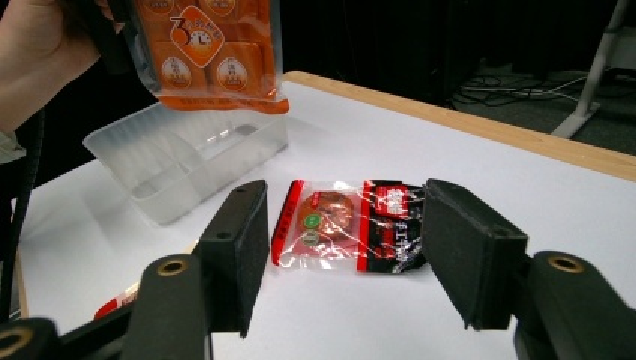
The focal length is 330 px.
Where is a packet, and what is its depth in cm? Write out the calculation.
Pixel: (204, 42)
Opposite edges: (132, 57), (281, 57)
Span in the image = 281 - 132 = 149 px
Physical span ≈ 17.5 cm
Depth = focal length · physical span / span in the image = 330 · 17.5 / 149 = 38.8 cm
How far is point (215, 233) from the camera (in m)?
0.073
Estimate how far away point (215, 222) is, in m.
0.078
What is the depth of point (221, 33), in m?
0.349
